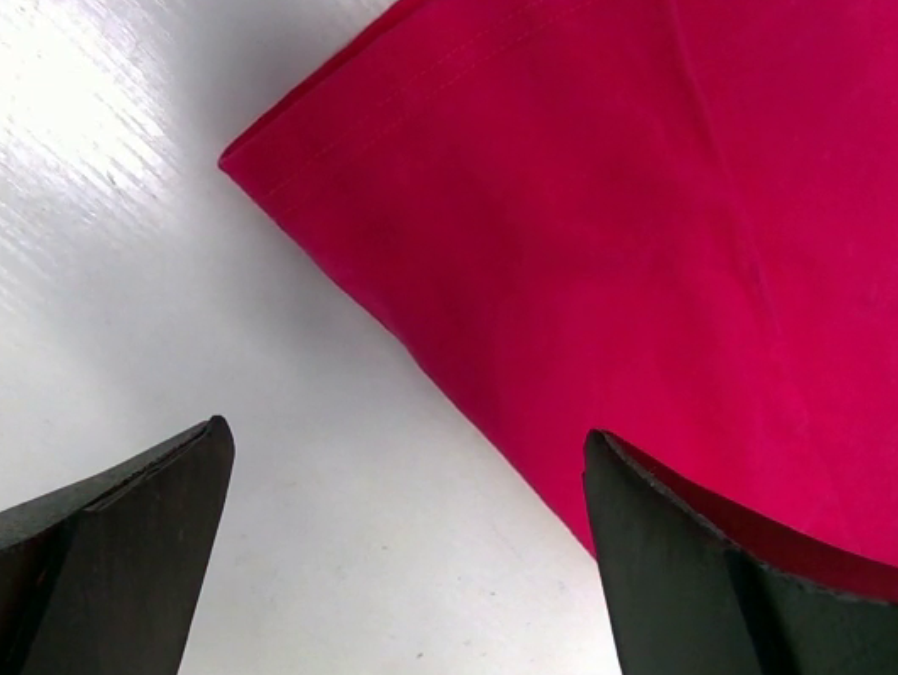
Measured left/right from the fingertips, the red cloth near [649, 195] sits 3 in right.
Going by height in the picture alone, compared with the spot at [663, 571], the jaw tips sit higher.
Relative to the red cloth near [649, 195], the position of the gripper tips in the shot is lower.
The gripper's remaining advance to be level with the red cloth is 4 in.
